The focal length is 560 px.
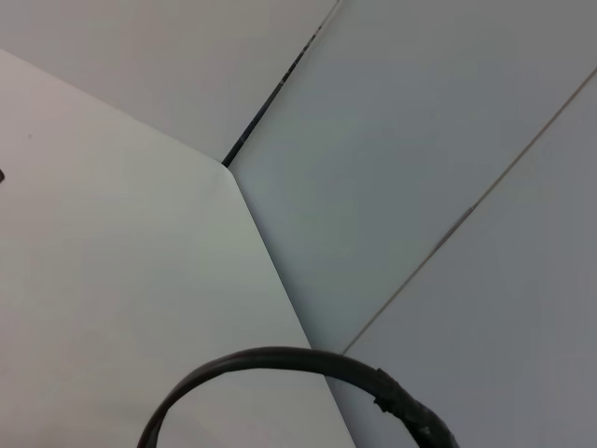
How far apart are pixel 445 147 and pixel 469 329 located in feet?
0.572

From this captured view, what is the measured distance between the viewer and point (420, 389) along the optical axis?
18.23 inches

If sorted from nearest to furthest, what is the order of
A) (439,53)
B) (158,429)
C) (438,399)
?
(158,429)
(438,399)
(439,53)

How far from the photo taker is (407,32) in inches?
24.68

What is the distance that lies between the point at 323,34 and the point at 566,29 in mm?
356

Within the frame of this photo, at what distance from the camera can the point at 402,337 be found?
1.623ft

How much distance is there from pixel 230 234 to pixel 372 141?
190mm

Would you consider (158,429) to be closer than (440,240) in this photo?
Yes

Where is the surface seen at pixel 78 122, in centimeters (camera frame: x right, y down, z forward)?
(-24.6, -11.2, 62.0)

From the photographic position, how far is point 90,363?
1.160 ft

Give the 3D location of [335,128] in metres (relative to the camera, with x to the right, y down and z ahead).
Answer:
(0.036, -0.115, 0.670)

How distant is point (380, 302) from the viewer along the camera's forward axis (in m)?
0.527

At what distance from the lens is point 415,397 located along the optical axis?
1.523 ft

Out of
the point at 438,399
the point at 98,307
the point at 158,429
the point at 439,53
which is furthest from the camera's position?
the point at 439,53

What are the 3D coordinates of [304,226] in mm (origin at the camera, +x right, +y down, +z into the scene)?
(0, 1, 654)

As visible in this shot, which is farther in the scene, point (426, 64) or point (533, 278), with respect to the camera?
point (426, 64)

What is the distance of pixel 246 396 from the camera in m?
0.426

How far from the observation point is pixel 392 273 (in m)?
0.528

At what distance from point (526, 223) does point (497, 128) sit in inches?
3.81

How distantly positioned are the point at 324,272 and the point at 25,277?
30.4 cm

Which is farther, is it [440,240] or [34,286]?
[440,240]

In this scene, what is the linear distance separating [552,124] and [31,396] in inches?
16.14

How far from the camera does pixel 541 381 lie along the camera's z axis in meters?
0.389
